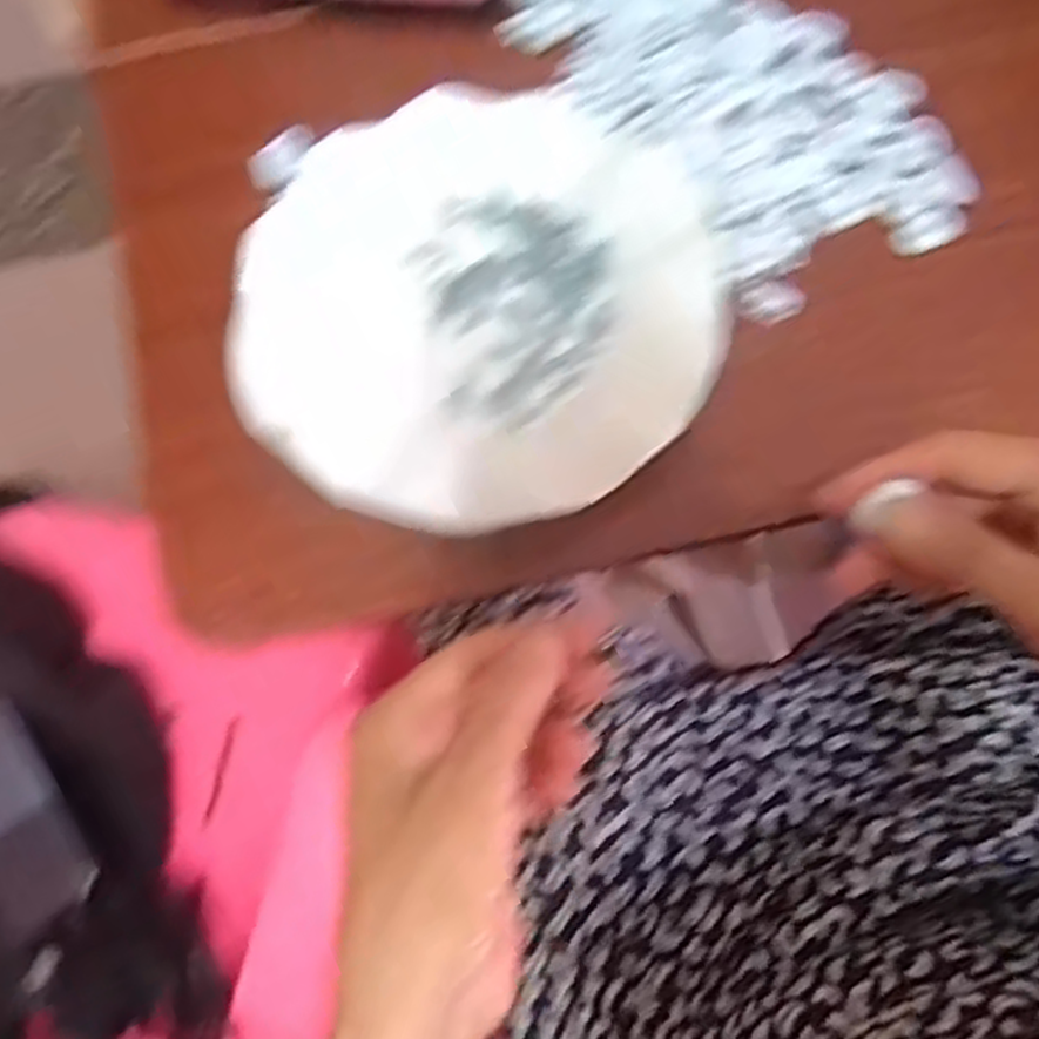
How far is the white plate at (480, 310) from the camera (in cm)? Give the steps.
Endpoints: (229, 313), (731, 313)
Physical size ≈ 20.3 cm
Size in pixels = 731 - 229 = 502 px
Focal length ≈ 940 px
Depth = focal length · physical size / size in pixels = 940 · 20.3 / 502 = 38.0 cm
